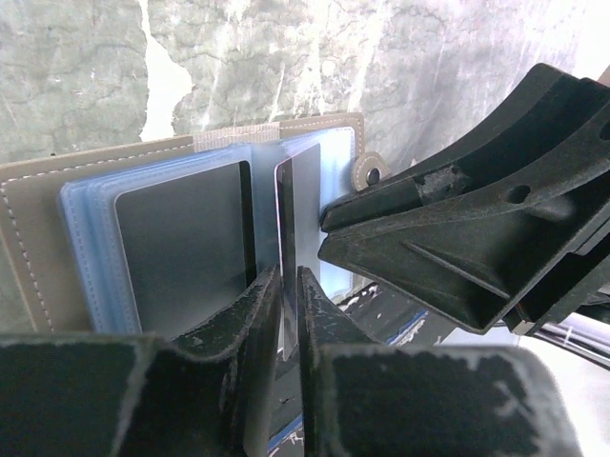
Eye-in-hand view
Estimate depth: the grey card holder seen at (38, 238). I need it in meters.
Roughly 0.107 m.
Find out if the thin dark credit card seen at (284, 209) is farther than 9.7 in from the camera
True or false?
False.
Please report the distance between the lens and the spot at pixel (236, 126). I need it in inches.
That's 5.7 in.
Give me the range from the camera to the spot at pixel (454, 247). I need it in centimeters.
15.5 cm, roughly.
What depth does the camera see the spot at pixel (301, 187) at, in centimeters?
It's about 15.4 cm away.
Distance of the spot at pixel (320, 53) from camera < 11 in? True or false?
True.
